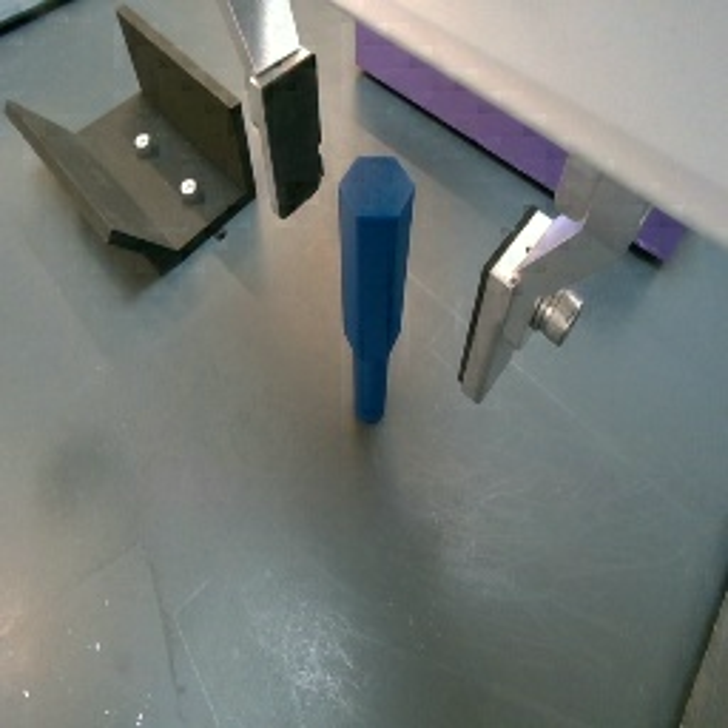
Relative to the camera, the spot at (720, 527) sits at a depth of 18.7 cm.
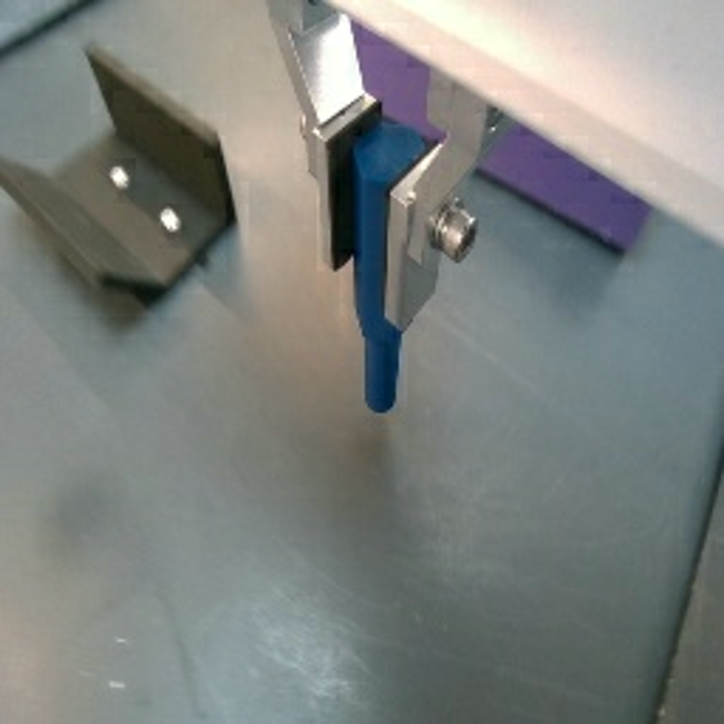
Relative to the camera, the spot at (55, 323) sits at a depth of 24.8 cm.
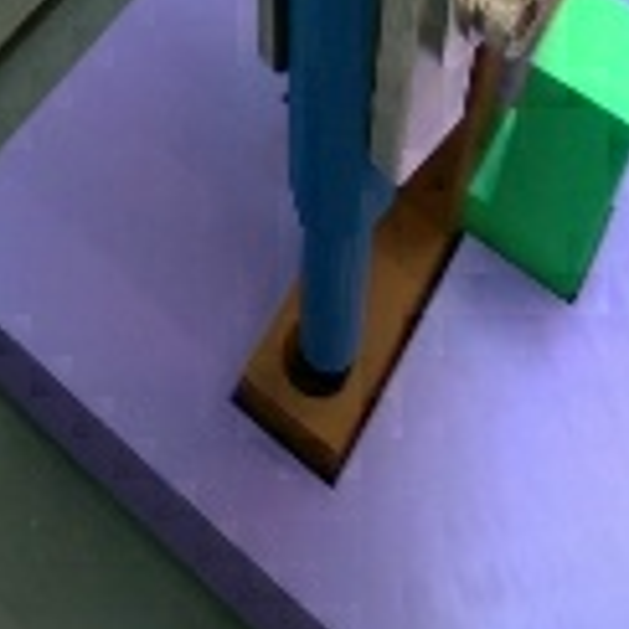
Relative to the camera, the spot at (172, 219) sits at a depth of 24.2 cm.
